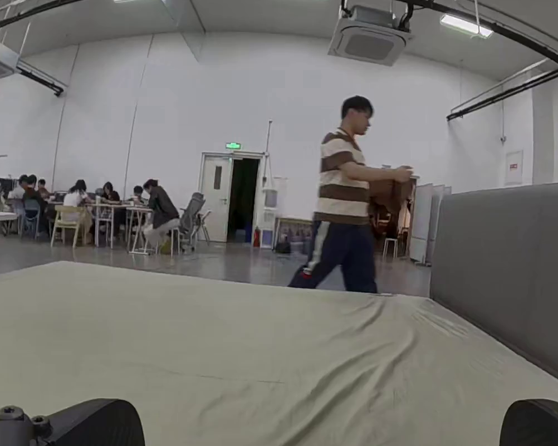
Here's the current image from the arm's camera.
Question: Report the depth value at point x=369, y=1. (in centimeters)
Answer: around 507.6 cm

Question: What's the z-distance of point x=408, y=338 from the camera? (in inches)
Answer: around 33.0 in

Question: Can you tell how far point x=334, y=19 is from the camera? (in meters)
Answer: around 6.110 m

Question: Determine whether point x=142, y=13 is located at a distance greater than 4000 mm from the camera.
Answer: yes

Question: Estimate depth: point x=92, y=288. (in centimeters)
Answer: around 109.5 cm

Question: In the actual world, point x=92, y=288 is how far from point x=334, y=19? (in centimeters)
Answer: around 719.7 cm

